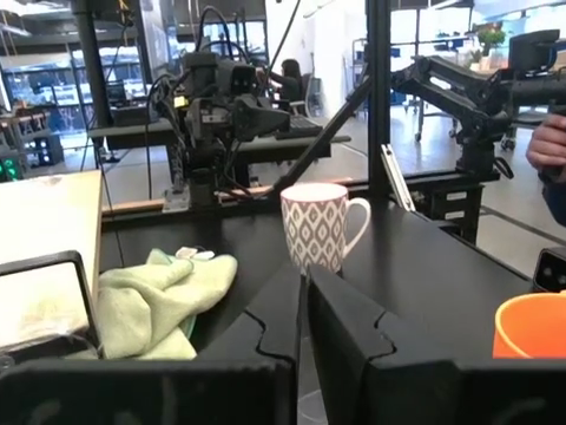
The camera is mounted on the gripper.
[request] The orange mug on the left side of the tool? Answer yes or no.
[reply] No.
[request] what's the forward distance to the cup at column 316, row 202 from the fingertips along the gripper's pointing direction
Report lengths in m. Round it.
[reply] 0.33 metres.
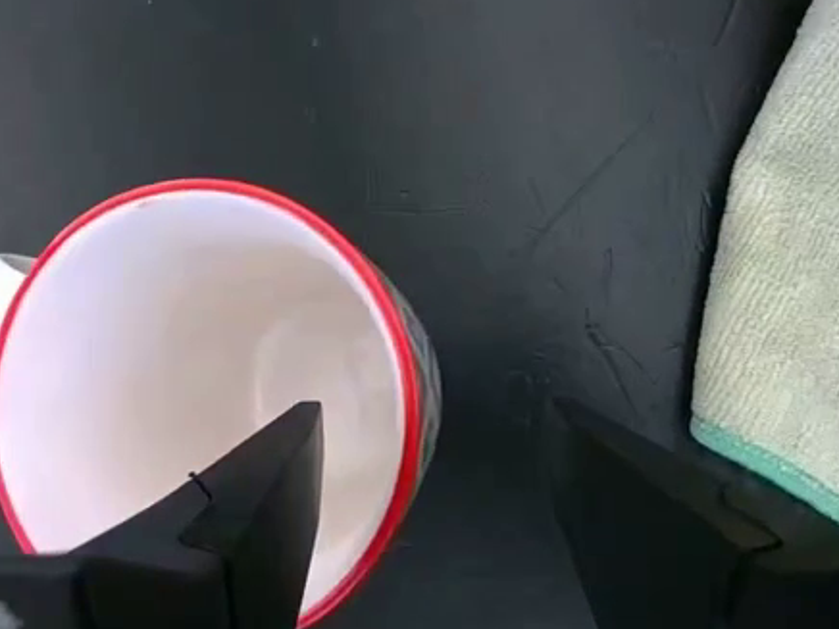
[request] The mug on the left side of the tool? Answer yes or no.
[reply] Yes.
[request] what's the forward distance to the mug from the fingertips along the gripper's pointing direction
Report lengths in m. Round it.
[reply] 0.06 metres.
